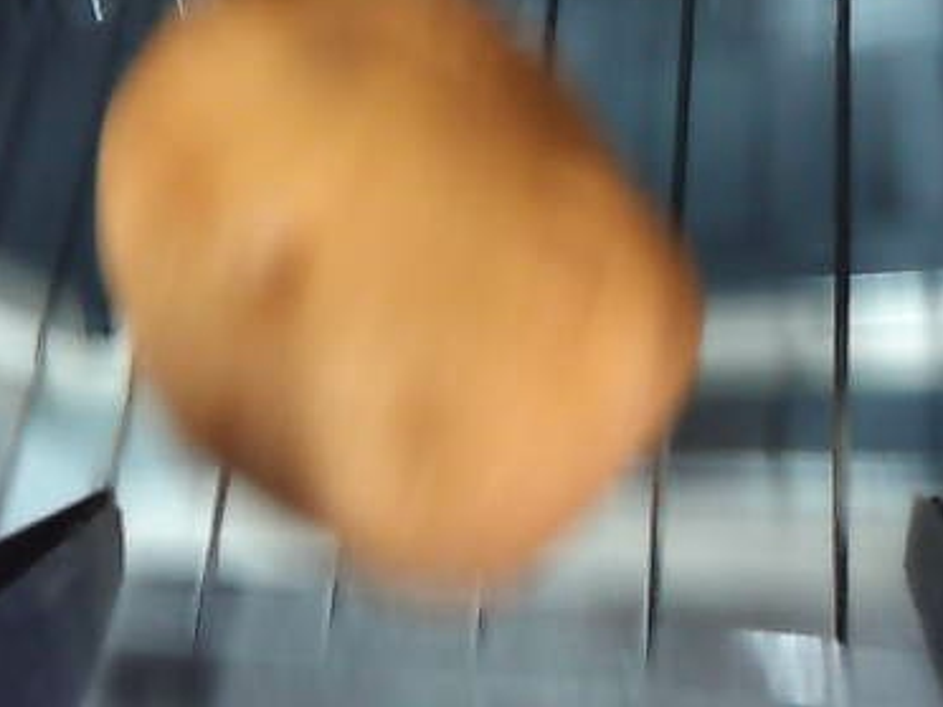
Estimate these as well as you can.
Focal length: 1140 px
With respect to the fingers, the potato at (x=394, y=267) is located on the left.
